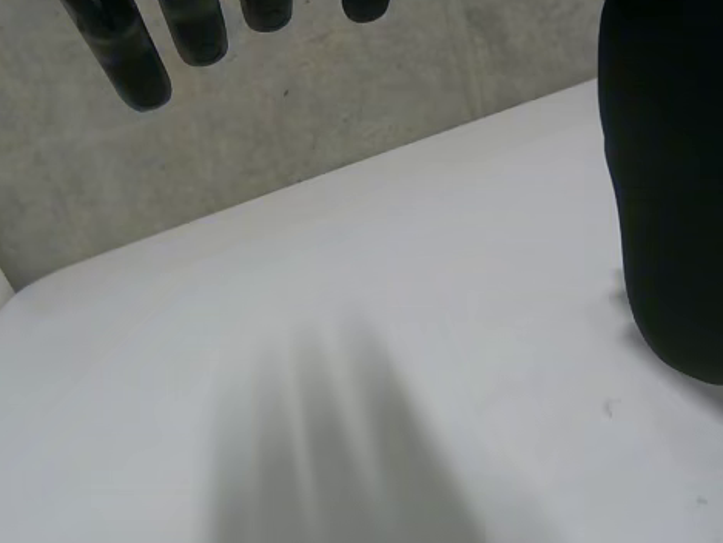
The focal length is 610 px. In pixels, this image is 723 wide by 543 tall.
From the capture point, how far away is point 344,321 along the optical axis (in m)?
0.359

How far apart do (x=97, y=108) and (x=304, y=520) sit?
54.8 centimetres

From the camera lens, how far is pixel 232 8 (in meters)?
0.621

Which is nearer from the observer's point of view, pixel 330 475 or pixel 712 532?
pixel 712 532

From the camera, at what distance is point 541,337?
11.06 inches

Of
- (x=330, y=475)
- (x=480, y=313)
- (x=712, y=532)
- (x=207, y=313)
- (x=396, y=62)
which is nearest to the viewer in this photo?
(x=712, y=532)

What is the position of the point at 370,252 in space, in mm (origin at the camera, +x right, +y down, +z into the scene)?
(7, -14, 441)

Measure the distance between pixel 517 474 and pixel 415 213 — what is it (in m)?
0.296

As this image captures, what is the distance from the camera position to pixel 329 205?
0.580 metres

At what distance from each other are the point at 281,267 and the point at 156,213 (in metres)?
0.278

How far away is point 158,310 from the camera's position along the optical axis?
47.5 centimetres

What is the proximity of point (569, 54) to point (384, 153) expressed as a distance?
252 mm

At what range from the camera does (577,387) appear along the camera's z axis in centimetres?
24.2

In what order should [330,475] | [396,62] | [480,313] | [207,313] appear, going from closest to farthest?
[330,475] → [480,313] → [207,313] → [396,62]

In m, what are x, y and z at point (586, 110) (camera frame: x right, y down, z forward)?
(0.230, -0.165, 0.603)

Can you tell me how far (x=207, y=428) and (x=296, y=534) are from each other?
9.8 cm

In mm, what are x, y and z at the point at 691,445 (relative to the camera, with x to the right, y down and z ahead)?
(111, 58, 199)

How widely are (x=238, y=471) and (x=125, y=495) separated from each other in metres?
0.055

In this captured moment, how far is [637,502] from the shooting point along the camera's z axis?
188 mm

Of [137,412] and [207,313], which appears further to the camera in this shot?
[207,313]

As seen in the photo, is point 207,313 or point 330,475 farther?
point 207,313

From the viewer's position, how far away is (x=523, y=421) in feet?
0.775

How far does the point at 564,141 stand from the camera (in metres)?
0.534
